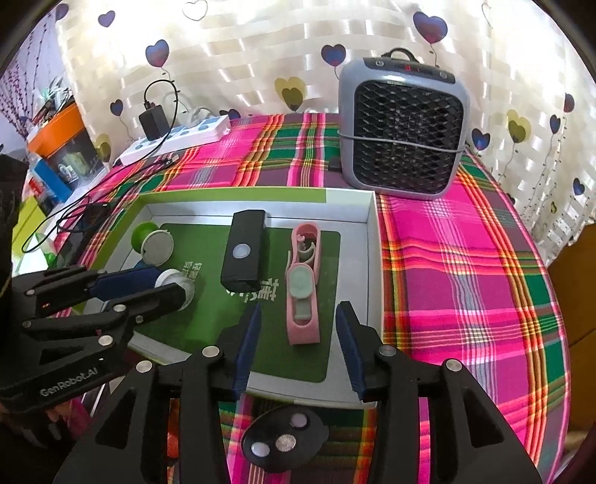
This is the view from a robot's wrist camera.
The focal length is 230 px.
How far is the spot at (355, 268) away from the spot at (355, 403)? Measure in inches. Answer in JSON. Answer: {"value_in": 3.7}
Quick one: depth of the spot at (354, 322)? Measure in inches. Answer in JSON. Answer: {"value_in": 3.8}
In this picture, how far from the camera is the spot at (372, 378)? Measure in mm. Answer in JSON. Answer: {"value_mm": 68}
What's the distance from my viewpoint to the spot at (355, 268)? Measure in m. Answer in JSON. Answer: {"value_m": 0.165}
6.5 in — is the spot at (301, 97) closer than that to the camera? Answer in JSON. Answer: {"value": false}
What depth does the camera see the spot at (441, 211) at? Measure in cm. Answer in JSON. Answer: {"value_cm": 19.8}
